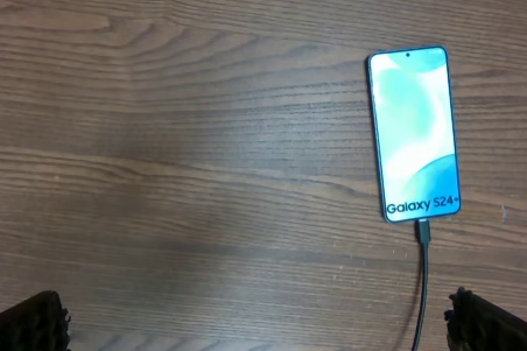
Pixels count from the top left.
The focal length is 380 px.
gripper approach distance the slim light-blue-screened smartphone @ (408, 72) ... 11.1 inches.
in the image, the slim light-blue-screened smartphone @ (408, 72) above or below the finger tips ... Above.
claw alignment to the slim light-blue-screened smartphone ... Right 5.8 inches and up 0.4 inches.
